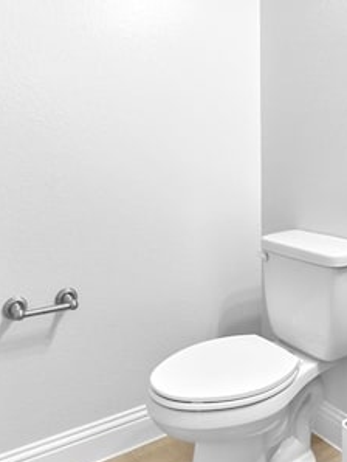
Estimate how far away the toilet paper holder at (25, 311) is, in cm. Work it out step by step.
Edge pixels: (1, 312), (79, 298)
True size ~ 24.0 cm
Size in the image = sqrt((79 - 1)**2 + (312 - 298)**2) = 79 px
Focal length ~ 460 px
Depth = focal length * true size / size in the image = 460 * 24.0 / 79 = 139.7 cm
